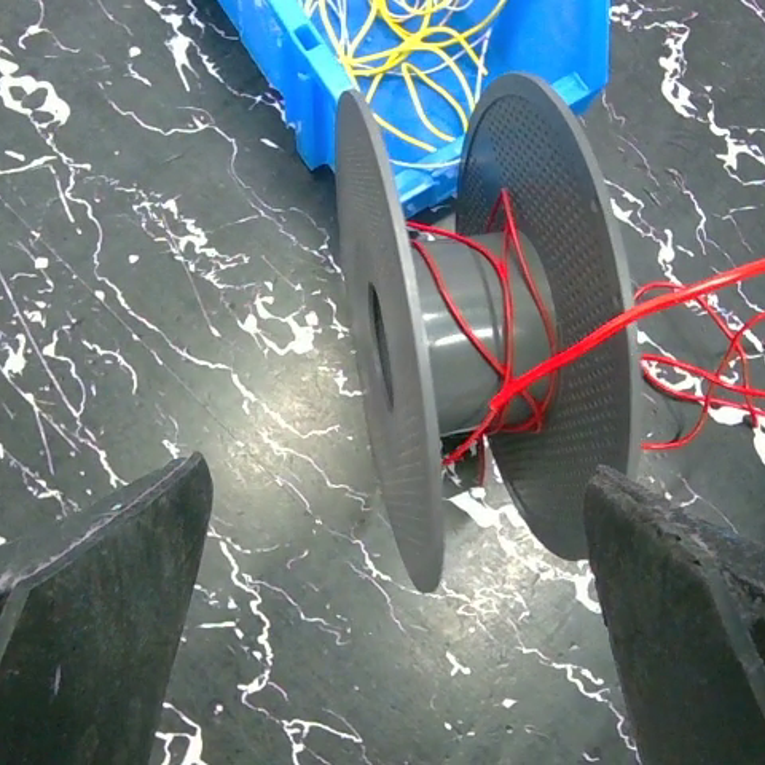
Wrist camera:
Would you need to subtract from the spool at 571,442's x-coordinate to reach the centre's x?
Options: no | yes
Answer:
yes
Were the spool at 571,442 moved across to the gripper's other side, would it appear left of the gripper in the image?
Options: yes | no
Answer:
yes
